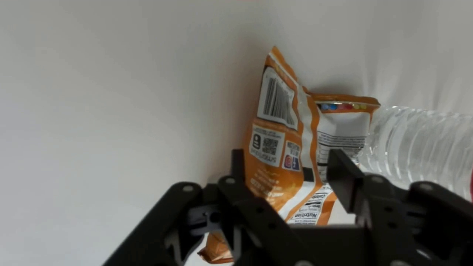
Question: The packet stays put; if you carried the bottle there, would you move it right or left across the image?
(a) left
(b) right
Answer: a

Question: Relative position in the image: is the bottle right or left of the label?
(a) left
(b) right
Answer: b

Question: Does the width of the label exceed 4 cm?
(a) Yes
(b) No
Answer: b

